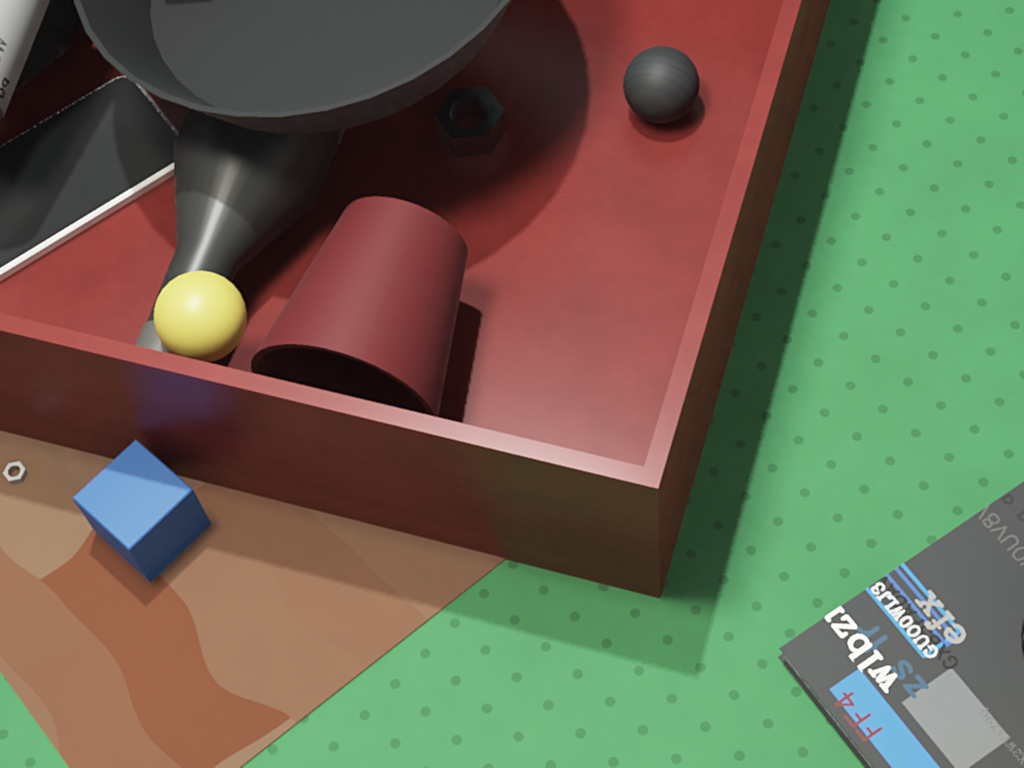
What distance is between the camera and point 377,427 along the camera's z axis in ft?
2.568

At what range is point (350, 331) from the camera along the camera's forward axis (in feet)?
2.727

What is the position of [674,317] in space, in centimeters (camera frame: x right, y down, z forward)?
(8.1, -3.3, 92.4)

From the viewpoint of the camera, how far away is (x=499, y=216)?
3.153 ft

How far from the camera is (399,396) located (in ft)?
2.966

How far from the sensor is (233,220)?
905mm

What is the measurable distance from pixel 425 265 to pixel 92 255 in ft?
0.684

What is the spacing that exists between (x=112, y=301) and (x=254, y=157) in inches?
4.56

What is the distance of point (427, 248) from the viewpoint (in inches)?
34.16

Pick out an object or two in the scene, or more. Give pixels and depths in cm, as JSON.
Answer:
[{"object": "ball", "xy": [661, 84], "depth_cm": 94.9}]

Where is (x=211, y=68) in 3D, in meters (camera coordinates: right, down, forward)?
(-0.149, -0.157, 0.922)

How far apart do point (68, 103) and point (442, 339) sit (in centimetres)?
29.4

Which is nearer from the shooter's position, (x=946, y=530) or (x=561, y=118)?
(x=946, y=530)

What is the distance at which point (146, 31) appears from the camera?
936 millimetres

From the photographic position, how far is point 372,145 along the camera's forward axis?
98.9 centimetres

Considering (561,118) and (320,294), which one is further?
(561,118)

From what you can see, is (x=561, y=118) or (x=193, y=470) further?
(x=561, y=118)

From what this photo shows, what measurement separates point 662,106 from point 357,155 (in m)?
0.164
